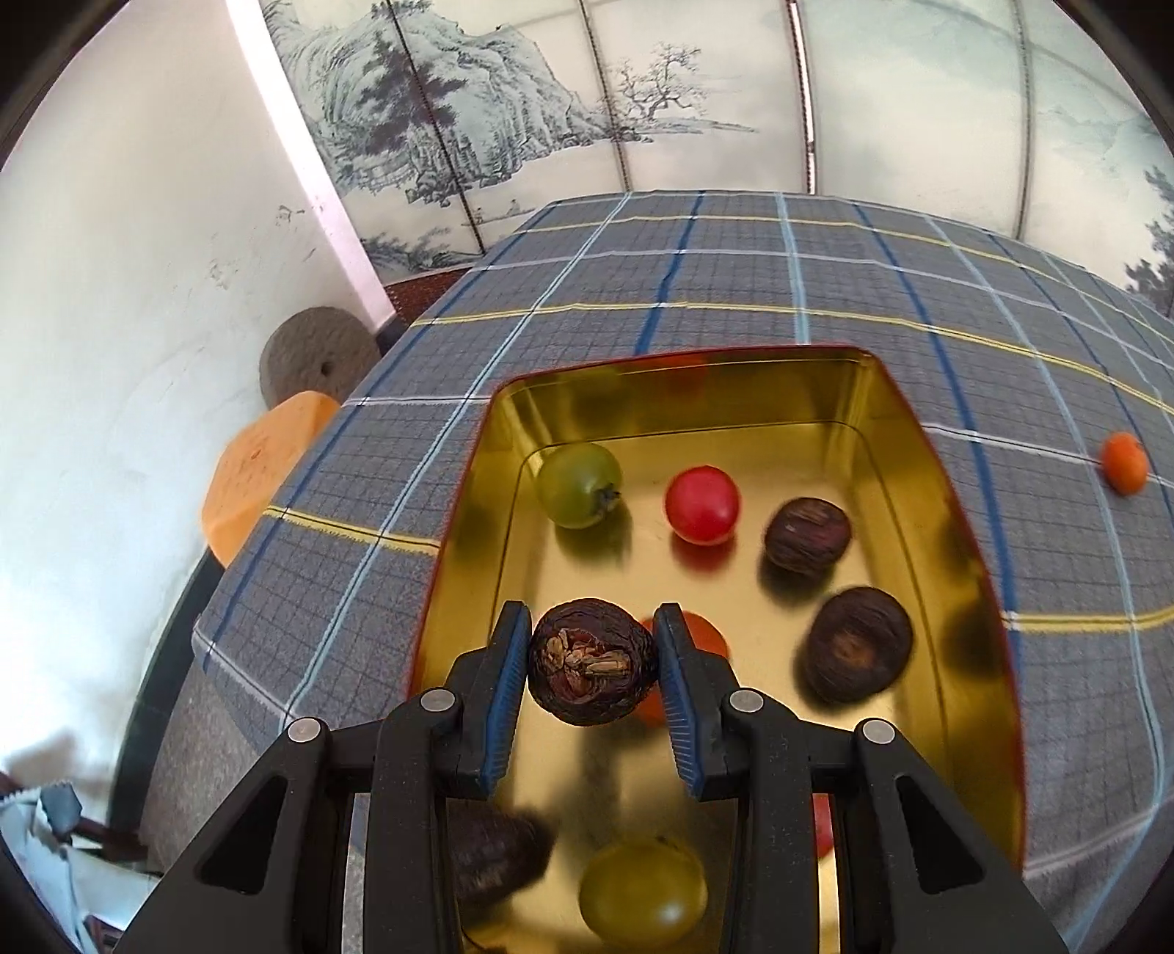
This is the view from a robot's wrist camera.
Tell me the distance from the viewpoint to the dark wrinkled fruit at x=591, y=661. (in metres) 0.095 metres from the camera.
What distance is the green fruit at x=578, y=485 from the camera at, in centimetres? I'd estimate 17.8 centimetres.
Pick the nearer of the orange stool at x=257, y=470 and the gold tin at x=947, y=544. The gold tin sits closer.
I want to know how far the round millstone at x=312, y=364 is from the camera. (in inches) Close to 48.3 inches.
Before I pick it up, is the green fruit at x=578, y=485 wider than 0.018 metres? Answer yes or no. yes
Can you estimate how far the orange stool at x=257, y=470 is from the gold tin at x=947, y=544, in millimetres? 829 millimetres or so.
